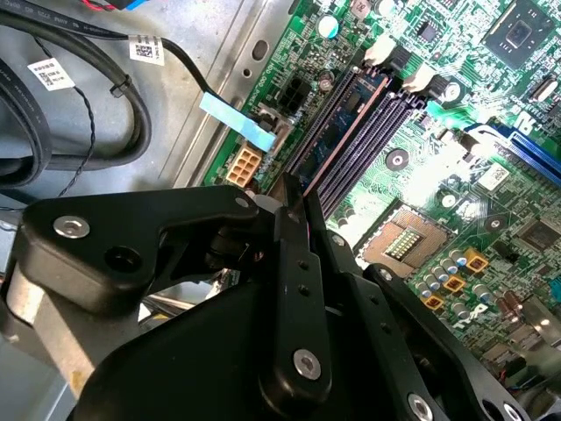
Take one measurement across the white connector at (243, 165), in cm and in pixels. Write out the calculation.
Actual span ~ 1.2 cm
Opposite edges: (233, 159), (254, 172)
Span in pixels = sqrt((254 - 233)**2 + (172 - 159)**2) = 25 px
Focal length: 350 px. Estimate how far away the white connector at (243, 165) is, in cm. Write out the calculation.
Depth = focal length * actual span / span in pixels = 350 * 1.2 / 25 = 16.8 cm
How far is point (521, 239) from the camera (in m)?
0.204
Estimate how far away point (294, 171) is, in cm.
17.4
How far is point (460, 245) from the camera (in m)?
0.206
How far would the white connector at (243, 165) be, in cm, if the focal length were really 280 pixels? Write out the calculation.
Depth = focal length * actual span / span in pixels = 280 * 1.2 / 25 = 13.4 cm
